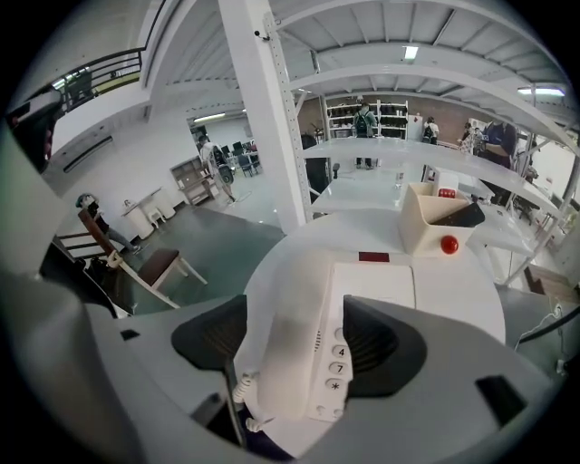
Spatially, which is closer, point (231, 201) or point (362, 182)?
point (362, 182)

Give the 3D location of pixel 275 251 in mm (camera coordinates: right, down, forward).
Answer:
(-37, 46, 296)

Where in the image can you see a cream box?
(439,214)

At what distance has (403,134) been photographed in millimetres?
3350

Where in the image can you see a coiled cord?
(242,391)

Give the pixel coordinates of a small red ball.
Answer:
(449, 244)

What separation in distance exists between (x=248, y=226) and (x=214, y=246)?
506mm

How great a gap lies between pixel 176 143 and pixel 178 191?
132.0 centimetres

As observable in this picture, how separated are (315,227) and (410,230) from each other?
20.6cm

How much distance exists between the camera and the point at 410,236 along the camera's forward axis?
209 millimetres

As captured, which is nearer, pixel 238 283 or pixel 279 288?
pixel 279 288

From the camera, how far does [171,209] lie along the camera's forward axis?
2.828 meters

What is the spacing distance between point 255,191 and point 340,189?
8.981 ft

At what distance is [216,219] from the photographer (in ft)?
6.989

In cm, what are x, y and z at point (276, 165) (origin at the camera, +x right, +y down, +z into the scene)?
(-10.6, -43.7, 86.5)

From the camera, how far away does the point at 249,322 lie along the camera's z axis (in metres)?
0.189

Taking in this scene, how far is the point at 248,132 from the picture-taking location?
5117mm

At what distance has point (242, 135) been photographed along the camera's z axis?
200.33 inches

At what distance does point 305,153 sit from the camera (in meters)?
0.834

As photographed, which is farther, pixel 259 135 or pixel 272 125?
pixel 259 135
